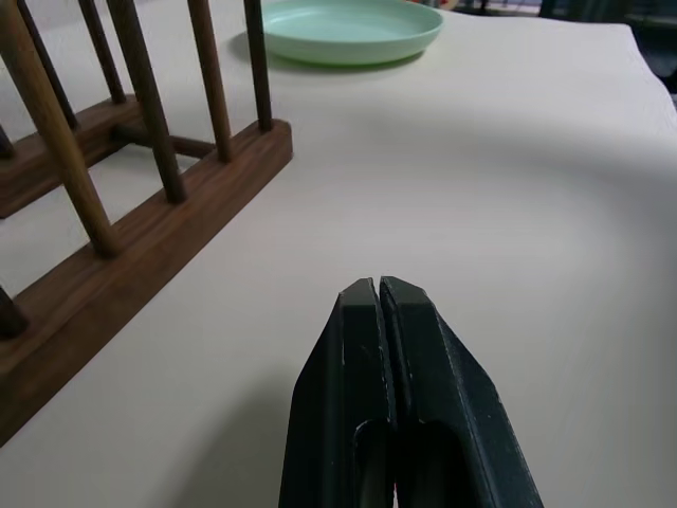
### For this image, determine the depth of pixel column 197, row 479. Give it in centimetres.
10.3cm

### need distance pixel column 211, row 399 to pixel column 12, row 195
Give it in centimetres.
15.4cm

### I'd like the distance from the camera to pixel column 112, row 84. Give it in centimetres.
24.3cm

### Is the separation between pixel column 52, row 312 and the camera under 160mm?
Yes

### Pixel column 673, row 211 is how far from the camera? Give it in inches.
7.9in

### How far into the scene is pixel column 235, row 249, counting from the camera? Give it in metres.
0.174m

